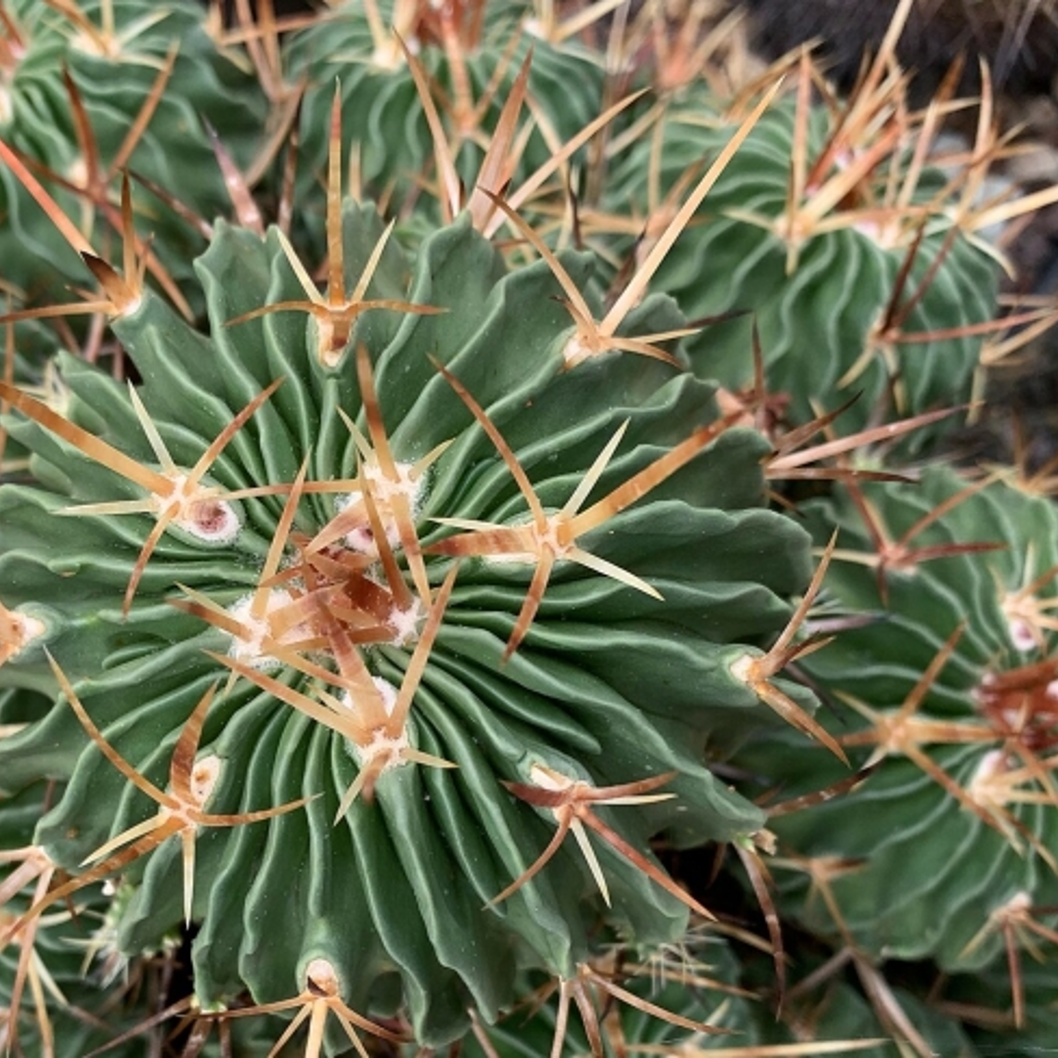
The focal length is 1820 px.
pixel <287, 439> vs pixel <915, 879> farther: pixel <915, 879>
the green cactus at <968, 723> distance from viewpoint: 22 centimeters
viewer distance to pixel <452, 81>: 25 centimeters
